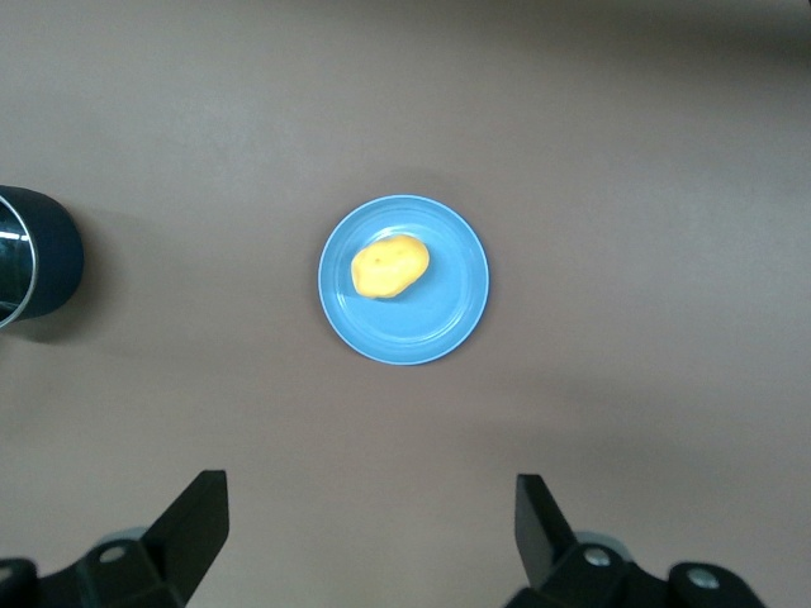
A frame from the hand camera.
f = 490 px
Along the approach axis only, how far from the fingertips to the plate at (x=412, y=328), in centimeters? Format: JSON
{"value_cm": 43.4}

Where is the plate left-right relative to the gripper fingers, and how far, in centimeters? Format: JSON Use signs: + is left.
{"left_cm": -1.9}

How far does the yellow potato sit from the gripper fingertips, in centimeters? Format: JSON
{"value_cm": 39.2}

